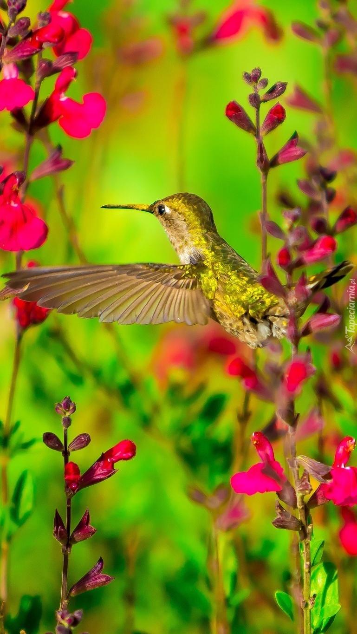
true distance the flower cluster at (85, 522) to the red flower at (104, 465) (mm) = 16
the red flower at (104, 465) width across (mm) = 5
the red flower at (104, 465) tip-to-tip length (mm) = 17
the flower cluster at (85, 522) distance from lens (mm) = 204
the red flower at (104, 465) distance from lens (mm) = 216
